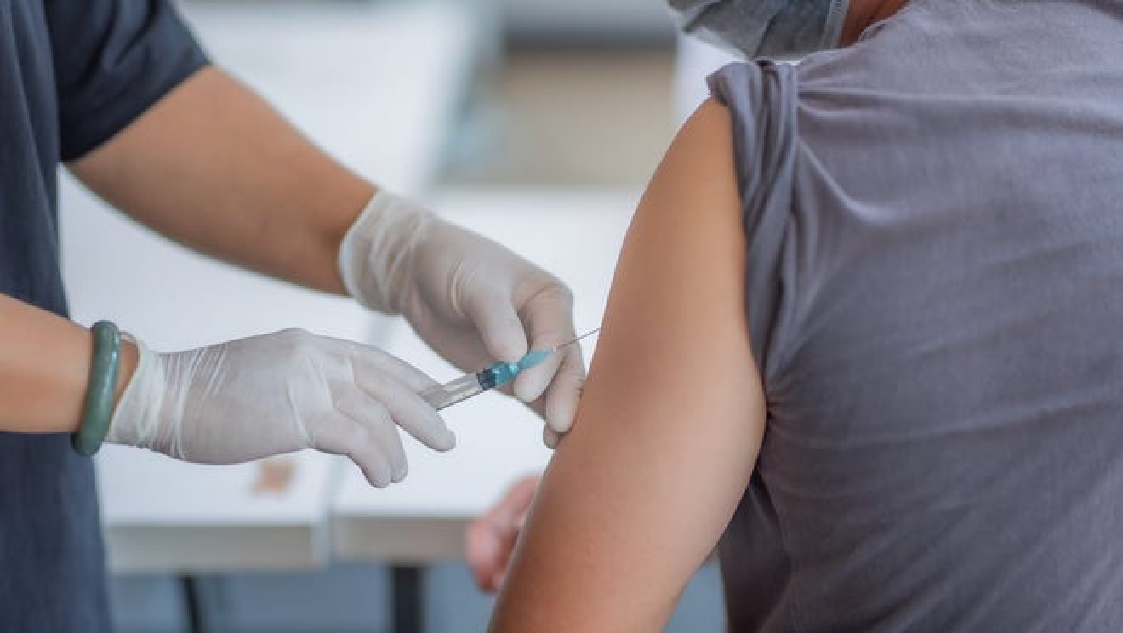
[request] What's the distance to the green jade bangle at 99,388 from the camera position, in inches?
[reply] Roughly 39.3 inches.
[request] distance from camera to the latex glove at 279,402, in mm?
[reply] The latex glove at 279,402 sits about 1046 millimeters away.
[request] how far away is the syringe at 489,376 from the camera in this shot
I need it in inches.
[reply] Roughly 42.6 inches.
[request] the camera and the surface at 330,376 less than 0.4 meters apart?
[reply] no
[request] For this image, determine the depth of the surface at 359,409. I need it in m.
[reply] Its depth is about 1.059 meters.
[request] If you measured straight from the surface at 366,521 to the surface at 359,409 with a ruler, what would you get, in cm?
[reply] It's about 31.1 centimeters.
